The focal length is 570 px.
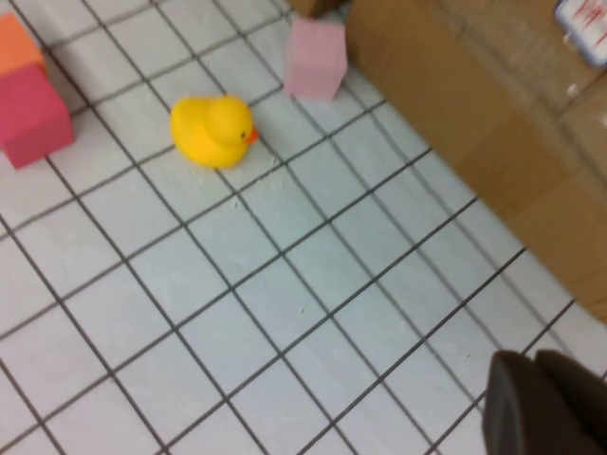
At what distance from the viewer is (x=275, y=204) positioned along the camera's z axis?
0.37m

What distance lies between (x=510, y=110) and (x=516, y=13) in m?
0.06

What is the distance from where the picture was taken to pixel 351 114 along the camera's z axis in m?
0.41

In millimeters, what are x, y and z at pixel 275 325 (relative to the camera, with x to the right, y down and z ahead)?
(-15, 50, 338)

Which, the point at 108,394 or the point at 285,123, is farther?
the point at 285,123

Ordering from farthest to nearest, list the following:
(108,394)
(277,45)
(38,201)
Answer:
(277,45) → (38,201) → (108,394)

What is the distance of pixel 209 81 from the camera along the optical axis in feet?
1.27

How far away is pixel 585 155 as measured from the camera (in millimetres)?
327

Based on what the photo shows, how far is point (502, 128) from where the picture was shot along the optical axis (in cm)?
35.7

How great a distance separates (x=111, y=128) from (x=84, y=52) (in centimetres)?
5.7

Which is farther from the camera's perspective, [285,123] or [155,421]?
[285,123]

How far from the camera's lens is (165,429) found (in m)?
0.30

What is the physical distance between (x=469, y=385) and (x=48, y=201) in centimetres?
27.4

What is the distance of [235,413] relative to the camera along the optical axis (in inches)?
12.39

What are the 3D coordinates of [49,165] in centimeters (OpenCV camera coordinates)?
(-14.6, -4.4, 33.7)

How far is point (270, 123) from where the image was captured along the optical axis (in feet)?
1.27

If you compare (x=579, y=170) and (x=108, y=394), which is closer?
(x=108, y=394)

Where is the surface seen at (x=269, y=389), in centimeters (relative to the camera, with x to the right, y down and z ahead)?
(-1.8, 8.4, 32.4)

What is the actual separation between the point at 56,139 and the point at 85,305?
9.7cm

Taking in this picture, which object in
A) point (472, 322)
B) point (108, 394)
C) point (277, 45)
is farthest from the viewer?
point (277, 45)

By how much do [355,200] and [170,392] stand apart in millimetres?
169

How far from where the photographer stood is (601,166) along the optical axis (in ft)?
1.06

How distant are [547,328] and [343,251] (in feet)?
0.49
